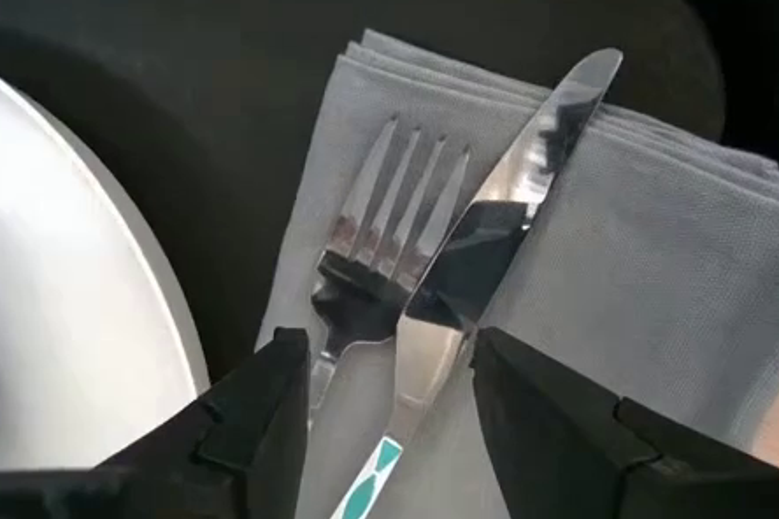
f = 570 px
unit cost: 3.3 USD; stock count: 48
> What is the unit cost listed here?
3.3 USD
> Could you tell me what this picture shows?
A fork and a knife lie on a folded grey napkin beside a white plate on a dark surface, with two black gripper fingers reaching in from the bottom.
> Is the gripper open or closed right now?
It's open.
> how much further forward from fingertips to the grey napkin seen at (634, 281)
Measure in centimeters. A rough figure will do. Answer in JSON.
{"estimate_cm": 2}
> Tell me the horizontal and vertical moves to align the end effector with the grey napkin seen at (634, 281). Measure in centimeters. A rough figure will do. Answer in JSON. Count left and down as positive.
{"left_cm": -5, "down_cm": -1}
